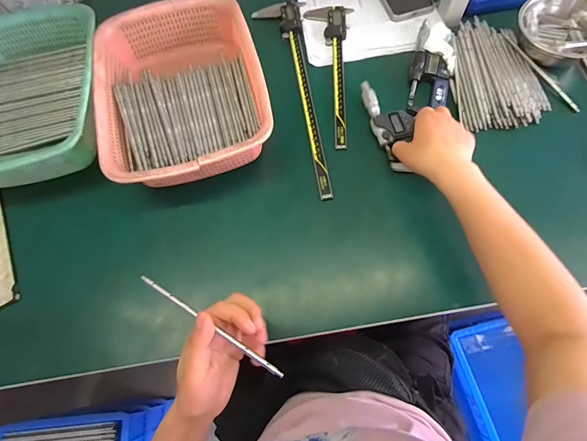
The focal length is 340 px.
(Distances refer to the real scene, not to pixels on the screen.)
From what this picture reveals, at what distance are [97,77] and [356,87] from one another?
366mm

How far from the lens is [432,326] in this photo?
53.1 centimetres

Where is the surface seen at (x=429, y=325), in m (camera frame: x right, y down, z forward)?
(0.212, 0.163, 0.527)

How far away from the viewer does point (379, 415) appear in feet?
1.258

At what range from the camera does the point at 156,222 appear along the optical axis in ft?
1.514

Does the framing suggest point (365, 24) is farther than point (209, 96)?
Yes

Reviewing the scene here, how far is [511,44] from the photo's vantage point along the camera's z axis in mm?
516

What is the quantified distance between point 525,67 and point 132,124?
565 mm

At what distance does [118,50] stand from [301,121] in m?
0.298

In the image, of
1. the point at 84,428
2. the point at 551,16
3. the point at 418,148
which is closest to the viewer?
the point at 418,148

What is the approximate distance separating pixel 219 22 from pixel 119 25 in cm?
14.9

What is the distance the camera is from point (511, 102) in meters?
0.463

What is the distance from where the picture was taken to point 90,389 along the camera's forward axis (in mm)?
928

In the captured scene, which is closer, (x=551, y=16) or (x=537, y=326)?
(x=537, y=326)

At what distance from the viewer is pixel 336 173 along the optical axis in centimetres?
46.1

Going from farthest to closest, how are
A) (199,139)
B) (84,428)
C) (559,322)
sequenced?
1. (84,428)
2. (199,139)
3. (559,322)

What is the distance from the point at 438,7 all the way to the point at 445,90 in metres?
0.161

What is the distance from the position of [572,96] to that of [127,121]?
629 mm

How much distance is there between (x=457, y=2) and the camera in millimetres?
508

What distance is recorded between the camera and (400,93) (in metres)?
0.498

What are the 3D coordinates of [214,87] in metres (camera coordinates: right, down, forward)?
(-0.111, -0.189, 0.479)

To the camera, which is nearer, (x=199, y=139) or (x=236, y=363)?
(x=236, y=363)

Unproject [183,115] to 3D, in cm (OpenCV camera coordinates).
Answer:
(-14.7, -14.0, 45.1)
